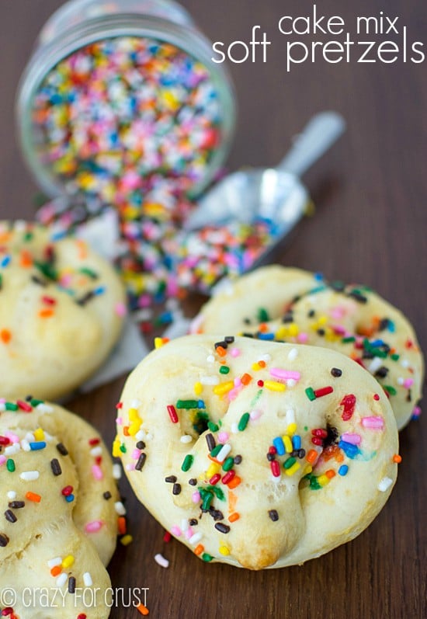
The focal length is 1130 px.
What's the as-the-crow-flies distance from the soft pretzel near (255, 447) to the scoop handle near (313, 142)?
A. 25.5 centimeters
B. 17.4 centimeters
C. 37.3 centimeters
Answer:
B
narrower than 20 centimeters, the soft pretzel near (255, 447)?
A. No
B. Yes
Answer:
B
With the gripper opened to 4.1 centimeters, will the jar rim near (113, 32) fit between the fingers?
A. No
B. Yes
Answer:
A
